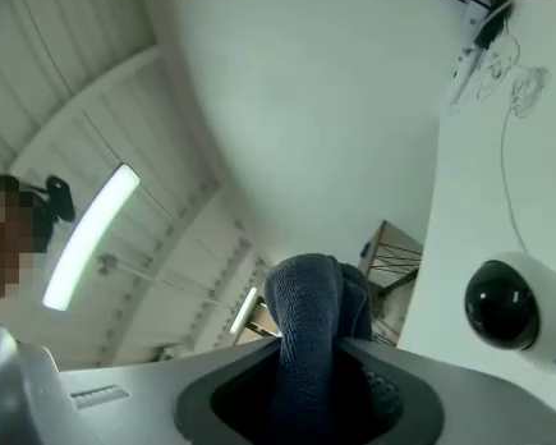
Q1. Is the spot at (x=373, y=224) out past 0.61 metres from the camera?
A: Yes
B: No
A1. A

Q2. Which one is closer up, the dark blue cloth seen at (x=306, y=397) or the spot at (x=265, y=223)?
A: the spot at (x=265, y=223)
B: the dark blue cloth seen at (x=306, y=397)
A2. B

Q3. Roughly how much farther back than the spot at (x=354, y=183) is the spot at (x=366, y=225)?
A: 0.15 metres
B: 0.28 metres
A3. B

